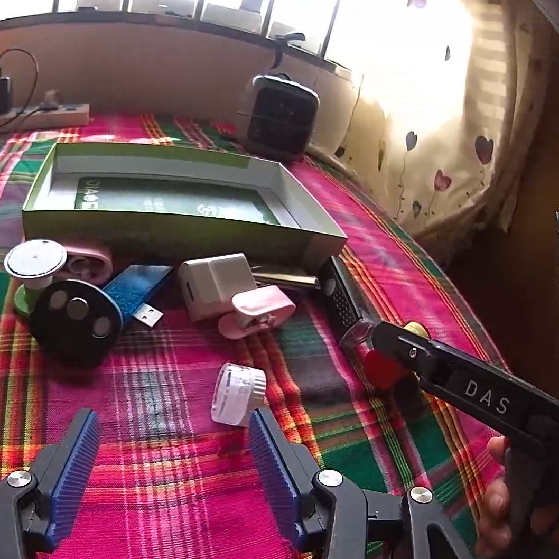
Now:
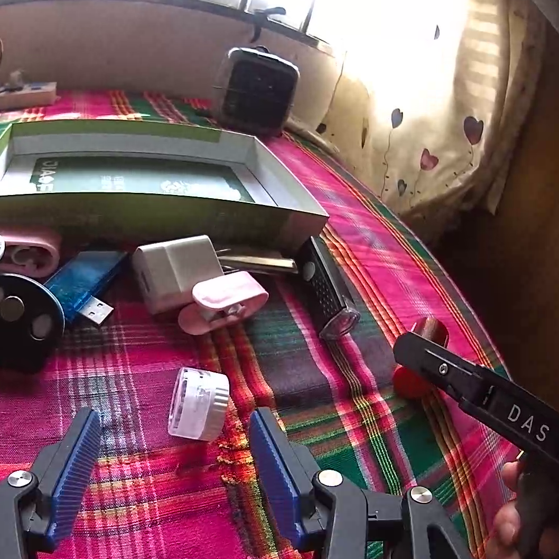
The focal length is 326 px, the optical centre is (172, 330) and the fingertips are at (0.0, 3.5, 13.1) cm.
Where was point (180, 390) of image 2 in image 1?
[223, 382]
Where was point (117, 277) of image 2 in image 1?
[165, 287]
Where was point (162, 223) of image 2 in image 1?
[202, 241]
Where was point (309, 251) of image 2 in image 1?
[330, 269]
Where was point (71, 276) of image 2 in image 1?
[125, 284]
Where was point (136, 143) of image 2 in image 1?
[172, 167]
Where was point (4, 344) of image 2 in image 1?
[67, 341]
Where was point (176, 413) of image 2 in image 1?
[221, 402]
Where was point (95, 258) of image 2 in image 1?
[146, 270]
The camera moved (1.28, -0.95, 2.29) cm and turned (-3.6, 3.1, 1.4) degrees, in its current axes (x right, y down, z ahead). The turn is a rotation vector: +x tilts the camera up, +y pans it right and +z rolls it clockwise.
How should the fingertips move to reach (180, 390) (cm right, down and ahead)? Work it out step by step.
In image 1: (223, 382)
Lens distortion: small
With the camera's turn undone = (223, 382) rotated by (3.6, -3.1, -1.4) degrees = (206, 360)
Disparity in y = 360 - 390 = -30 px
Pixels from centre = 360 - 330 = 30 px
Depth = (focal length × move down - pixels from centre × move ahead) / disparity = (326 × (-0.95) - 30 × 2.29) / (-30) = (-309.7 - 68.7) / (-30) = -378.4 / (-30) = 12.6 cm
Right of the camera = (x - centre x) × depth / focal length = (180 - 172) × 12.6 / 326 = 0.3 cm
Down from the camera = (y - centre y) × depth / focal length = (390 - 330) × 12.6 / 326 = 2.3 cm
Offset = (right, down, depth) - fingertips = (0.3, 2.3, 12.6) - (0.0, 3.5, 13.1) = (0.3, -1.2, -0.5) cm
Between the fingers? maybe
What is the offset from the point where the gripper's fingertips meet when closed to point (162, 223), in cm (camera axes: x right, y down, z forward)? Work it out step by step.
In image 1: (202, 241)
Lens distortion: small
With the camera's turn undone = (202, 241) rotated by (3.6, -3.1, -1.4) degrees = (182, 218)
Disparity in x = 182 - 162 = 20 px
Pixels from centre = 182 - 172 = 10 px
Depth = (focal length × move right - pixels from centre × move ahead) / disparity = (326 × 1.28 - 10 × 2.29) / 20 = (417.28 - 22.9) / 20 = 394.38 / 20 = 19.7 cm
Right of the camera ≈ -0.6 cm
Down from the camera ≈ -6.7 cm
Offset = (right, down, depth) - fingertips = (-0.6, -6.7, 19.7) - (0.0, 3.5, 13.1) = (-0.6, -10.2, 6.6) cm
Between the fingers? no
